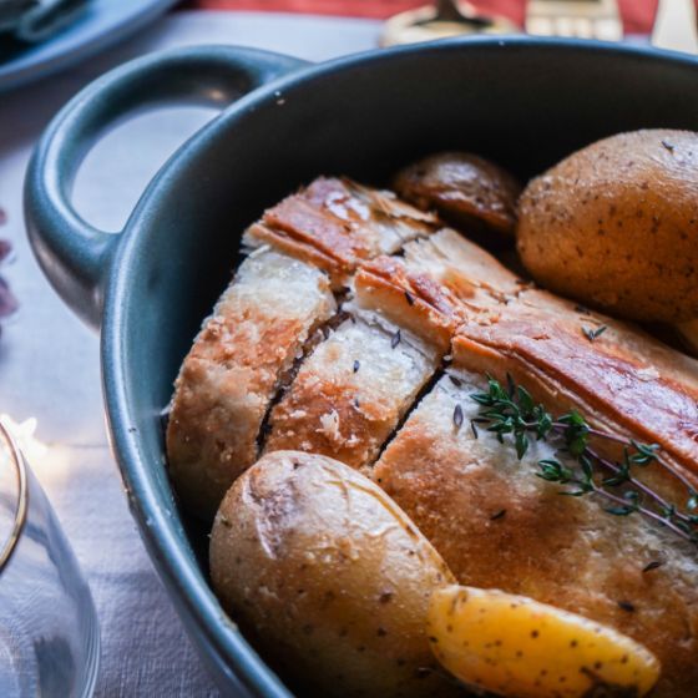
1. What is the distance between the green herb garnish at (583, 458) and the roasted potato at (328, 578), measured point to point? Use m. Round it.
0.07
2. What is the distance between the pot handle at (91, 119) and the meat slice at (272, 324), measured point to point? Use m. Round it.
0.09
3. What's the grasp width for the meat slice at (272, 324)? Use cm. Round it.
4
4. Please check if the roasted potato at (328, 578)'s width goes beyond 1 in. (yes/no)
yes
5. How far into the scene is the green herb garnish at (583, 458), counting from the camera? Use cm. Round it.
35
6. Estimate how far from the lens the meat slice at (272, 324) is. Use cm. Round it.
39
